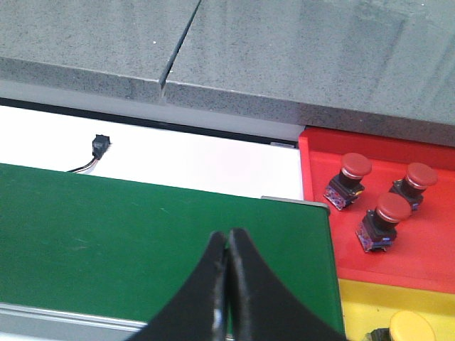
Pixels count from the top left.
If the gripper's shell got scuffed by the round red push button at 422,175, which side, right or left in the camera's view, would the scuff most likely be on?
right
Flicking between left and right images of a stereo camera here, which would appear to jump more: the yellow button at 408,326 or the round red push button at 422,175?
the yellow button
Which side of the round red push button at 422,175 is its near side to the gripper, right or left, as the camera sees it?
left
